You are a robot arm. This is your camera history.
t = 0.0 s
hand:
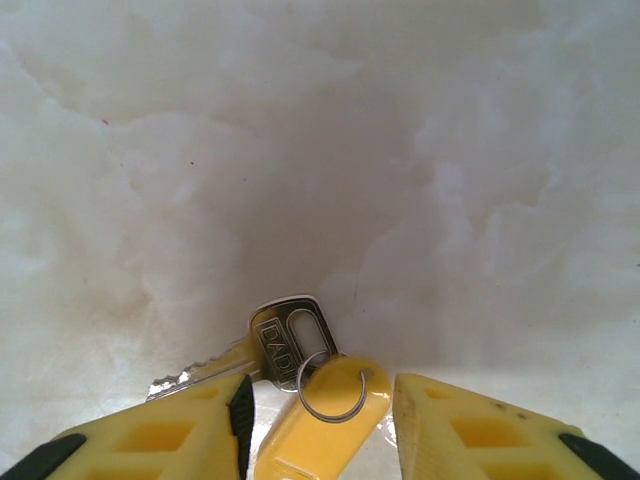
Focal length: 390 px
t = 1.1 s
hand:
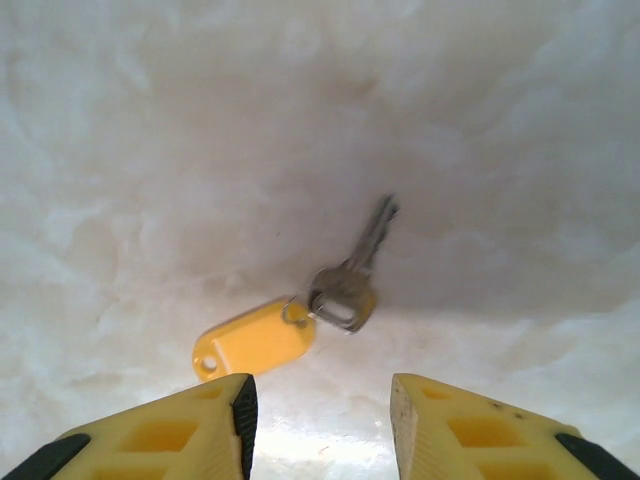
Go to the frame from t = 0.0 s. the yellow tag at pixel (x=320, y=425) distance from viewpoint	0.10m
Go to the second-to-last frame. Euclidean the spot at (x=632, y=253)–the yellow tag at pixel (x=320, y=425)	0.10m
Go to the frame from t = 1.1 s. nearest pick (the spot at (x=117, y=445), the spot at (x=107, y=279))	The spot at (x=117, y=445)
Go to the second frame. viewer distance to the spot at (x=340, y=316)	0.15m
